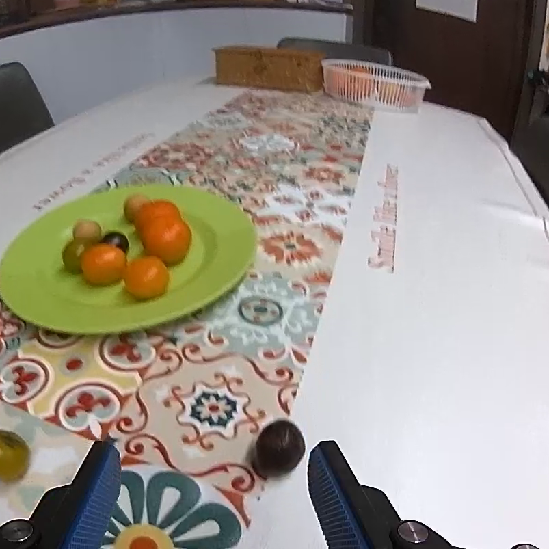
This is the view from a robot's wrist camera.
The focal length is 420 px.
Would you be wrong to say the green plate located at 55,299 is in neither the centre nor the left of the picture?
yes
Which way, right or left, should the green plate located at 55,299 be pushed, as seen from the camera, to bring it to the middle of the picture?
right
